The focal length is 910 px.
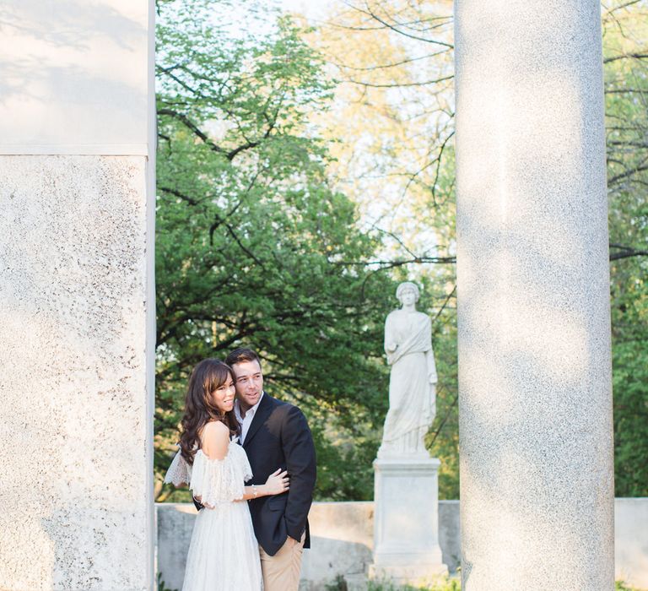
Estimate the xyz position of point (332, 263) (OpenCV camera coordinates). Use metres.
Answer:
(0.16, -0.58, 16.69)

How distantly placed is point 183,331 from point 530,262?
13661 millimetres

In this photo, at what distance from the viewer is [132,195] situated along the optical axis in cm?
370

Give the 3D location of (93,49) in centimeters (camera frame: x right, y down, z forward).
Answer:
(-94, -101, 374)

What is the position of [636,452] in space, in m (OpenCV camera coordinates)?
(6.55, 3.30, 19.14)

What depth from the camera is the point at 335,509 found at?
11.2m

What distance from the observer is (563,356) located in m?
3.54

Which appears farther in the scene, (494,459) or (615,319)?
(615,319)

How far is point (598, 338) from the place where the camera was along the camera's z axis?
3.58 metres

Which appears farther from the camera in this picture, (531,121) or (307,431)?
(307,431)

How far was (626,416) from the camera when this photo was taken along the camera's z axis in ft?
64.7

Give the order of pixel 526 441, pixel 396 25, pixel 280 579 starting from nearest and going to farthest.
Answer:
pixel 526 441 → pixel 280 579 → pixel 396 25

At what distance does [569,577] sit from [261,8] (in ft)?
46.6

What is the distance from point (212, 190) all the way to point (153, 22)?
11357 millimetres

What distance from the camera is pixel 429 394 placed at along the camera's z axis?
11297 mm

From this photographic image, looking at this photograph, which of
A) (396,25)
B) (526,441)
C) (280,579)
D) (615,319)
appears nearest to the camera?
(526,441)

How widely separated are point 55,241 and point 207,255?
12177mm

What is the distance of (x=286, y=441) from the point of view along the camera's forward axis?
179 inches

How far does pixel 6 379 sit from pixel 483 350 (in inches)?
74.9

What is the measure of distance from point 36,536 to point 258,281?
42.4 feet

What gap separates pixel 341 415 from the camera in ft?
58.8

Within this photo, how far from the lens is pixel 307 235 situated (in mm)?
17547

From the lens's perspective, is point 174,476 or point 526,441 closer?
point 526,441
